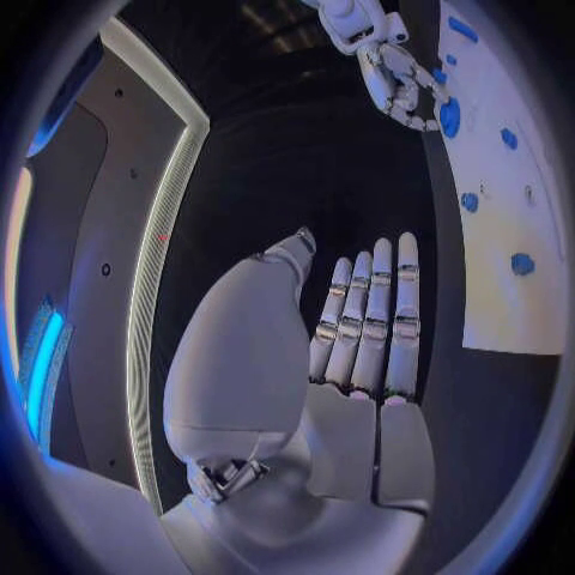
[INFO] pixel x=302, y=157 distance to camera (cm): 74.0
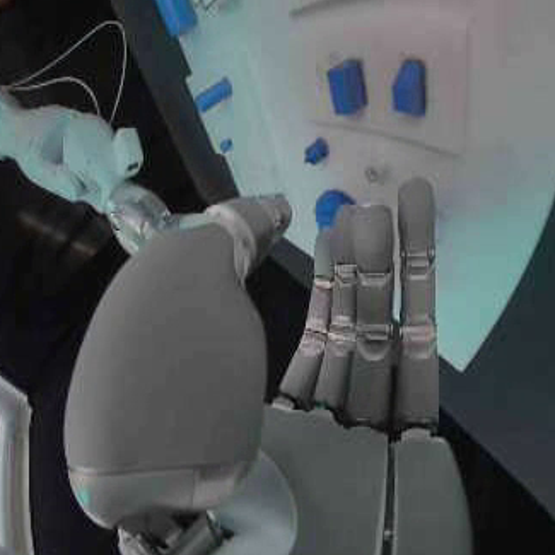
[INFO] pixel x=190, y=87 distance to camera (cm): 27.1
